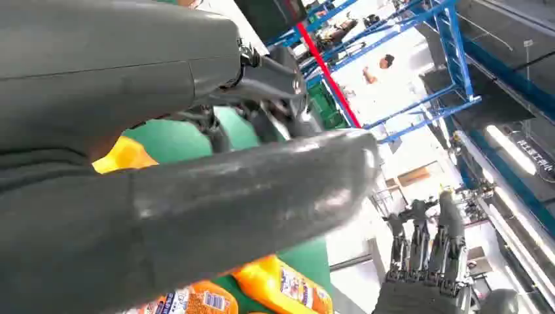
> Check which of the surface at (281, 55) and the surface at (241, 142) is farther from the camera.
the surface at (281, 55)
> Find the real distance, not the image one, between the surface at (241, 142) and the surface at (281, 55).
around 60.3 centimetres
